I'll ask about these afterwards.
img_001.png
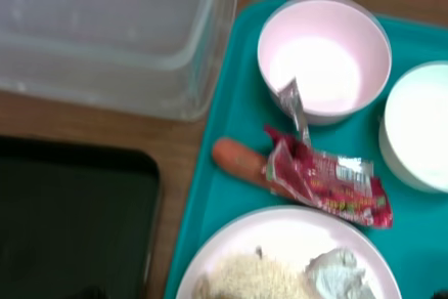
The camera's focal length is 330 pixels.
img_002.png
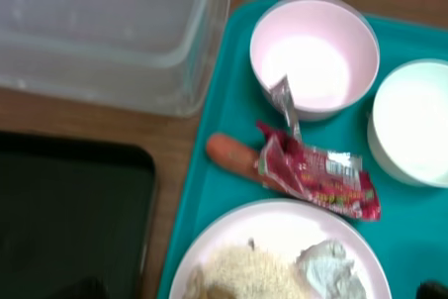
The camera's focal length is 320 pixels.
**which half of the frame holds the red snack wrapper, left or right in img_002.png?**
right

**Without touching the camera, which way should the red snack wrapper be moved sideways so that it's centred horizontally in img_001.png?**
left

